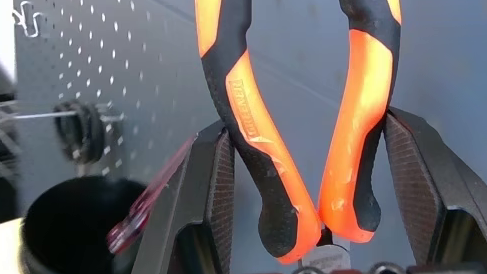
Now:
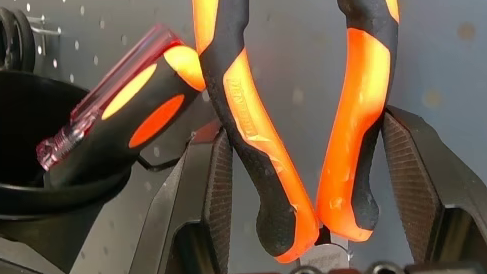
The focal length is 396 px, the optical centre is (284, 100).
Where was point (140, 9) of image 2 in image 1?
[181, 112]
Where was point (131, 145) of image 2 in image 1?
hidden
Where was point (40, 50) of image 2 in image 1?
[108, 129]
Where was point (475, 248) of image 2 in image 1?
on the gripper
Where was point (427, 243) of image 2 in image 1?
on the gripper
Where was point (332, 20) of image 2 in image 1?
[320, 150]
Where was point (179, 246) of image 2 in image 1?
on the gripper
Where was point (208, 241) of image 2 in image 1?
on the gripper
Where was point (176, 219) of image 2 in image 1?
on the gripper
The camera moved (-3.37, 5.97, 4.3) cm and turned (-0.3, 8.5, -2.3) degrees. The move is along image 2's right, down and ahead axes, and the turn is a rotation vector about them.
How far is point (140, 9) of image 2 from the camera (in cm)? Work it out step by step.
In image 1: (181, 112)
Lens distortion: small
With the camera's turn undone = (181, 112) rotated by (0.3, -8.5, 2.3) degrees = (115, 105)
Shift in y = 105 - 9 = 96 px
Pixels from centre = 105 - 100 = 5 px
Depth = (focal length × move down - pixels from centre × move ahead) / shift = (396 × 5.97 - 5 × 4.3) / 96 = (2364.12 - 21.5) / 96 = 2342.62 / 96 = 24.4 cm
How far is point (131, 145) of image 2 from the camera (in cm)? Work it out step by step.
In image 1: hidden, so can't triangulate
Depth by eye ≈ 18.1 cm
